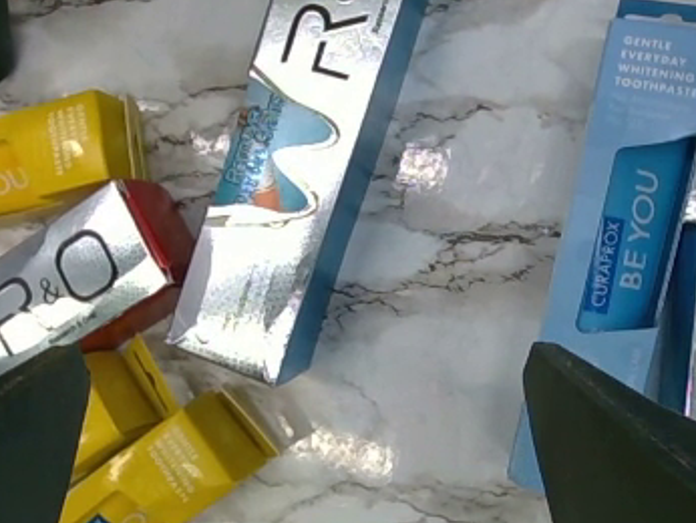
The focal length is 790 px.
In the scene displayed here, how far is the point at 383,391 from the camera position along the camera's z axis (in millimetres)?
312

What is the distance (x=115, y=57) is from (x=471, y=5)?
0.153 meters

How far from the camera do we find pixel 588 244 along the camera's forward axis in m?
0.261

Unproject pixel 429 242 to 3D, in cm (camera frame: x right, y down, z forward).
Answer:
(3.1, -0.7, 30.6)

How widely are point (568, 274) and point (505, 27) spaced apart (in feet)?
0.326

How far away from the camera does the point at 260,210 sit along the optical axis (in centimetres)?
28.0

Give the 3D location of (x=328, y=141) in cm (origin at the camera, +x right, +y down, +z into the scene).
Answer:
(-0.7, -4.1, 27.3)

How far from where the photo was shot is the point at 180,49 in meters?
0.331

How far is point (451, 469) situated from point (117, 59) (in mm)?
220

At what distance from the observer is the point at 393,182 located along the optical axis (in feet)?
1.013

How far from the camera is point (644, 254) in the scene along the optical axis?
10.44 inches

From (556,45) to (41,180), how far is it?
0.205 metres

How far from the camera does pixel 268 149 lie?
0.280m

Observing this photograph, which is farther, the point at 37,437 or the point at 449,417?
the point at 449,417

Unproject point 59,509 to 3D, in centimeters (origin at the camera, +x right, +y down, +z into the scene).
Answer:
(-4.9, 4.3, 13.4)

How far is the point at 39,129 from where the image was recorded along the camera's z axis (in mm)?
309

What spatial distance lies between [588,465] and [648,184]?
0.174m

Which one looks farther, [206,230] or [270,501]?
[270,501]

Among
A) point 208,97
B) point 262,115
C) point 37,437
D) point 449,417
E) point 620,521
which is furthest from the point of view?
point 208,97

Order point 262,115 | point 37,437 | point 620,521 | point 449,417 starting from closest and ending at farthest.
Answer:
point 620,521 → point 37,437 → point 262,115 → point 449,417

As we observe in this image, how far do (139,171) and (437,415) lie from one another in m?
0.152

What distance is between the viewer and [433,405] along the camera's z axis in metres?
0.307

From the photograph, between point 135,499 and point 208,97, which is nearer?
point 135,499
